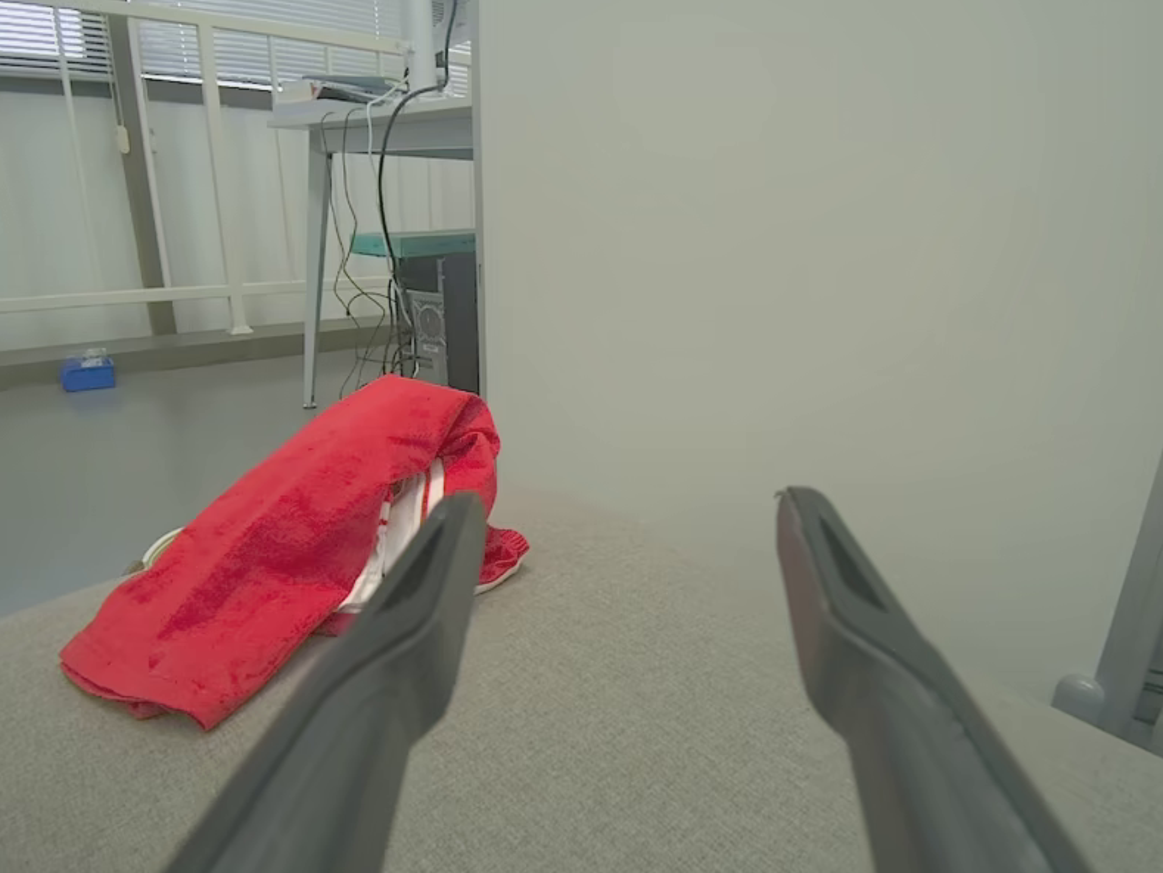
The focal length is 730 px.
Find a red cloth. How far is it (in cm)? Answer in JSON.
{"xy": [198, 627], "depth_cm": 36.3}
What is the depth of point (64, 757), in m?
0.316
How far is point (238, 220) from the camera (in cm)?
235.1
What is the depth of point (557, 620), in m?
0.418
